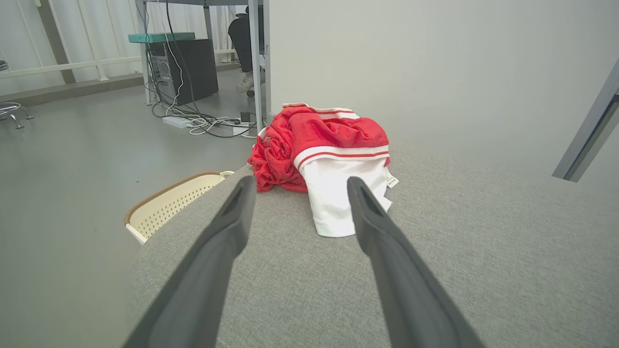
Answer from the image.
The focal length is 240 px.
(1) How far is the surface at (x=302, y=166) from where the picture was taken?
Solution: Approx. 287 mm
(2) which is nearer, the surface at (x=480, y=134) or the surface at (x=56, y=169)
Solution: The surface at (x=480, y=134)
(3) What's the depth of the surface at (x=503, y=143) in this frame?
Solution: Approx. 671 mm
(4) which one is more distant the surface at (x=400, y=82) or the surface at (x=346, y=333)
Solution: The surface at (x=400, y=82)
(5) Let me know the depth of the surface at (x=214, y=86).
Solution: Approx. 2171 mm
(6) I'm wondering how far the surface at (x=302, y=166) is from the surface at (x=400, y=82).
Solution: Approx. 609 mm
